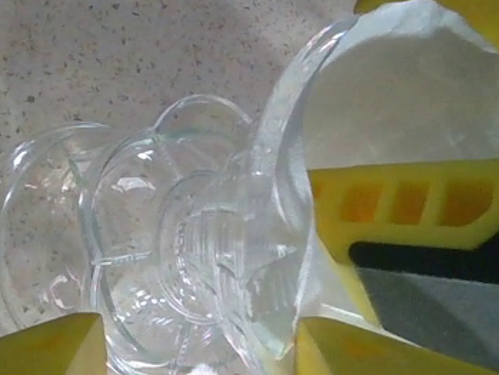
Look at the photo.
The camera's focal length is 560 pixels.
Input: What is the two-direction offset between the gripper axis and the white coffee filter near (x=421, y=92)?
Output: right by 5.4 centimetres and up by 2.1 centimetres
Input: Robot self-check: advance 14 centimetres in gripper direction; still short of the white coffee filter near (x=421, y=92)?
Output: no
